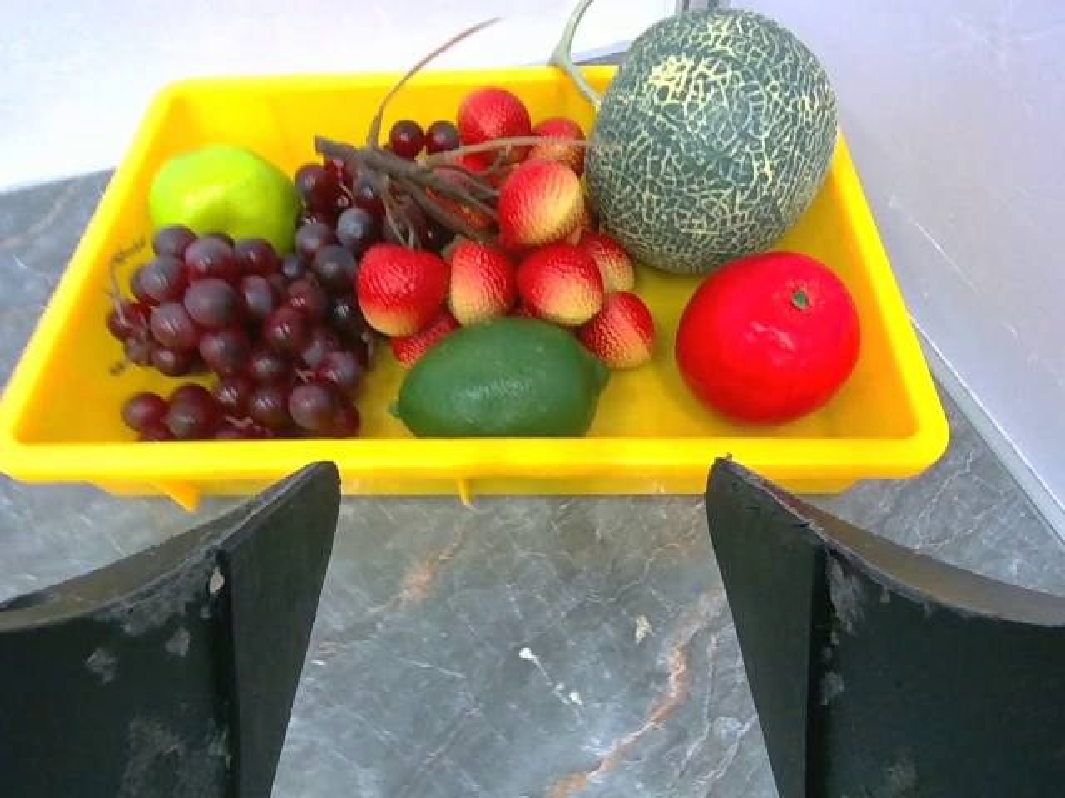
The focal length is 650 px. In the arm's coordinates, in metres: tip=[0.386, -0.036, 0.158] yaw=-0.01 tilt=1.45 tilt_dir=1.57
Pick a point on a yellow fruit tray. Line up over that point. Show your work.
Yellow fruit tray: at (653, 441)
Spot straight below the gripper: (541, 629)
Error right in the picture ≈ 0.045 m
Error up in the picture ≈ 0.052 m
Picture right, in the arm's axes = (cos(yaw), sin(yaw)) = (cos(-0.01), sin(-0.01)) = (1.000, -0.010)
Picture up, in the arm's axes = (-sin(yaw), cos(yaw)) = (0.010, 1.000)
Move = error right × picture right + error up × picture up = 0.045 × (1.000, -0.010) + 0.052 × (0.010, 1.000) = (0.046, 0.052) m
Goal = tip + move = (0.386, -0.036) + (0.046, 0.052) = (0.432, 0.016) m
Length of the move = √(0.046² + 0.052²) = 0.069 m
Lined up to begin with (within 0.02 m)? 0.069 ≥ 0.02, so no
